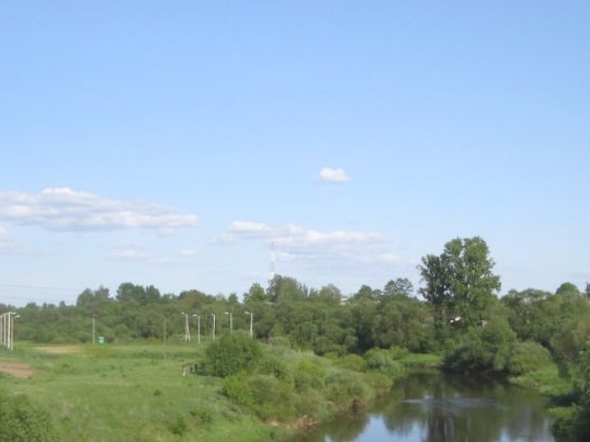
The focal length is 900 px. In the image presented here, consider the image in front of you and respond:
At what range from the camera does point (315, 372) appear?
5927cm

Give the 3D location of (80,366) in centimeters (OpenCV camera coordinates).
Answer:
(-1418, 977, 5935)

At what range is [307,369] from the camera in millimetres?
58997

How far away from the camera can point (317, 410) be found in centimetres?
5116

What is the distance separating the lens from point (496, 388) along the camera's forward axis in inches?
2825

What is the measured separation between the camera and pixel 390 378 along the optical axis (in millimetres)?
74546

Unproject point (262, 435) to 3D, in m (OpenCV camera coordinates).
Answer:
(-1.55, 10.45, 42.78)

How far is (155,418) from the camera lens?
3821cm

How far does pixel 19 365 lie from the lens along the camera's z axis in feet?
179

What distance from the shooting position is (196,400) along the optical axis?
142 feet

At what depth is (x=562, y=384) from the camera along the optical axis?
66690mm

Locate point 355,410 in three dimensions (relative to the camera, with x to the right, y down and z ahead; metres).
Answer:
(3.97, 12.39, 57.41)
